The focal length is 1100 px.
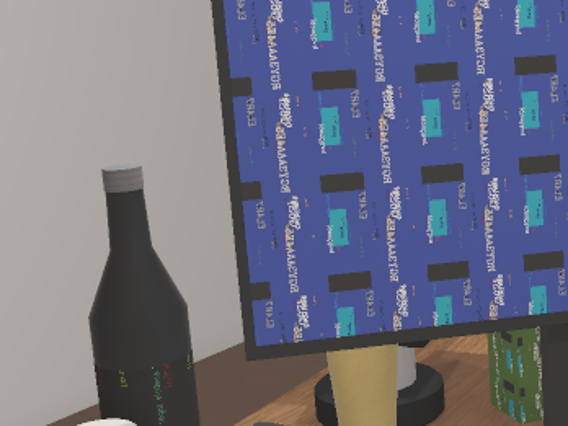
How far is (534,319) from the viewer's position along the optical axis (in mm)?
890

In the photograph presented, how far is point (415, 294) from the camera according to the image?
880 mm

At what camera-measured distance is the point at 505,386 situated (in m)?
1.075

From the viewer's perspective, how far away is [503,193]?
0.869 m

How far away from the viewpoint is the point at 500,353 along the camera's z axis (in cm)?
107.5

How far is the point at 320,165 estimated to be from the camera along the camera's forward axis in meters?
0.857

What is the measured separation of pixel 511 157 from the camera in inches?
34.01

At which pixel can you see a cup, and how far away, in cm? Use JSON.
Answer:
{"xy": [366, 403], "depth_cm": 97.5}

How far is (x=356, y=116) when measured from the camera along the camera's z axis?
851 millimetres
